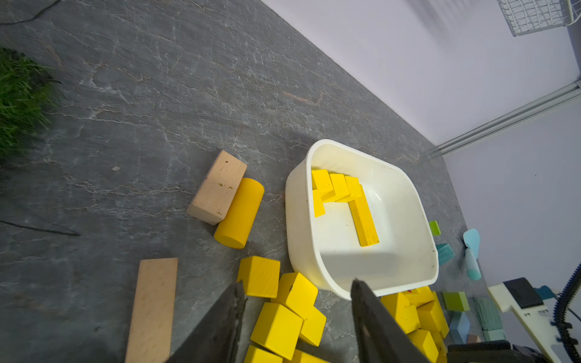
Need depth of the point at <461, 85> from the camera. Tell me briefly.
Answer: Looking through the camera, the point at <461, 85> is about 593 mm away.
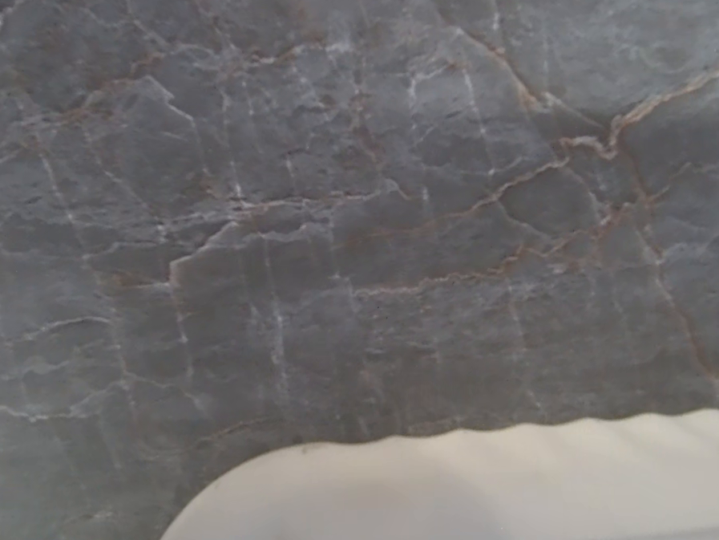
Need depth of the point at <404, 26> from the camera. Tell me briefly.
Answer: Looking through the camera, the point at <404, 26> is about 120 mm away.
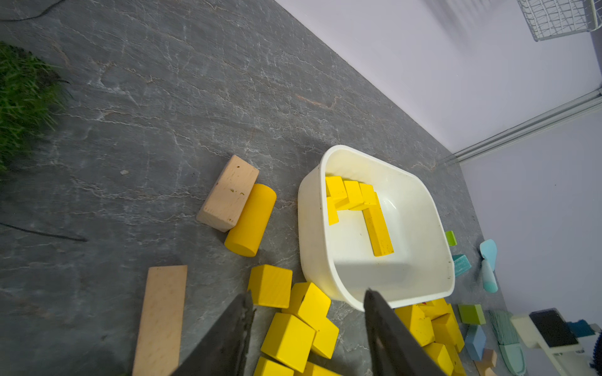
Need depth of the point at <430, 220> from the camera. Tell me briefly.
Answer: Looking through the camera, the point at <430, 220> is about 350 mm away.
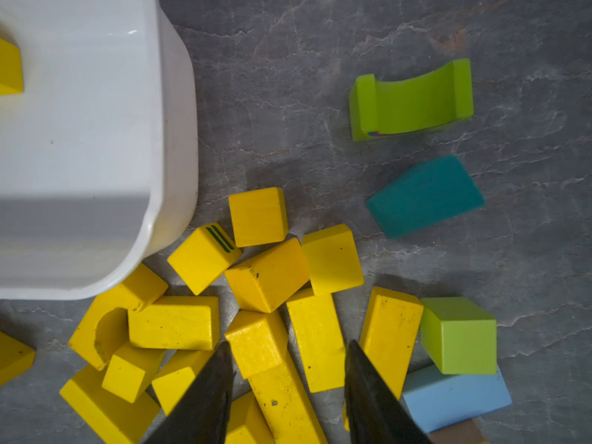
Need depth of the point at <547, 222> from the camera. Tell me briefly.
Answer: Looking through the camera, the point at <547, 222> is about 165 mm away.
